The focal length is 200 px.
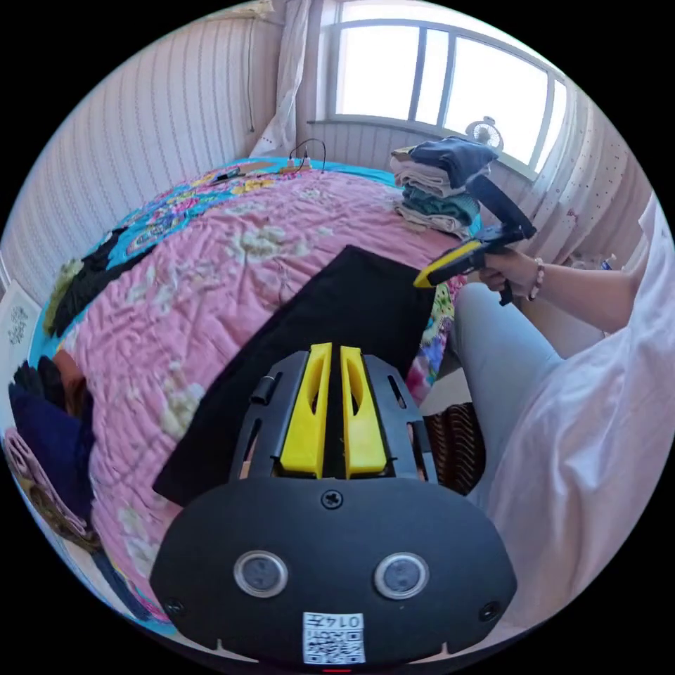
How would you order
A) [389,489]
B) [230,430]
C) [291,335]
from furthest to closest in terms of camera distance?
[291,335] > [230,430] > [389,489]

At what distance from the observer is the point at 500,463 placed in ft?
0.745

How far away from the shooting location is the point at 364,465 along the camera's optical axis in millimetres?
61

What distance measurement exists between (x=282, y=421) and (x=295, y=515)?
1.46 inches

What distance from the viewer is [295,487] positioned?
0.158 feet

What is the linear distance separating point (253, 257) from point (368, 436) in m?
0.521

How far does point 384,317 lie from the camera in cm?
36.8

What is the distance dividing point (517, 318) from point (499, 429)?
9.69 inches

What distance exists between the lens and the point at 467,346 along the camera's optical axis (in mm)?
412

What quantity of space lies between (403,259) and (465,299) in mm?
198

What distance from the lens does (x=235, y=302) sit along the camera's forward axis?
0.374 meters

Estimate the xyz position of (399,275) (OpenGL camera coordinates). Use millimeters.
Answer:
(136, 160, -433)

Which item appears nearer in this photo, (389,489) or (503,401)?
(389,489)

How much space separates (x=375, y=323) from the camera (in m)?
0.358

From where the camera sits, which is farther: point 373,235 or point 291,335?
point 373,235

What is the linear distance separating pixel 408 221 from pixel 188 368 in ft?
2.514

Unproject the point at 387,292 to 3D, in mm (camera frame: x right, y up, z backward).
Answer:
(98, 109, -401)

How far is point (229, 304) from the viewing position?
36.9 centimetres

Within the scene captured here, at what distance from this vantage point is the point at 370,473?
6.0cm

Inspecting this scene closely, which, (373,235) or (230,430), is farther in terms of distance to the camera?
(373,235)

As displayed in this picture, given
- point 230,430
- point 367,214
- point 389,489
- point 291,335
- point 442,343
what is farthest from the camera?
point 367,214

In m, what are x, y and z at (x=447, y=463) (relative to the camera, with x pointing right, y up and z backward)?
(0.226, -0.252, -0.340)

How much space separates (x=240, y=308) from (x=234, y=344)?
0.278 feet
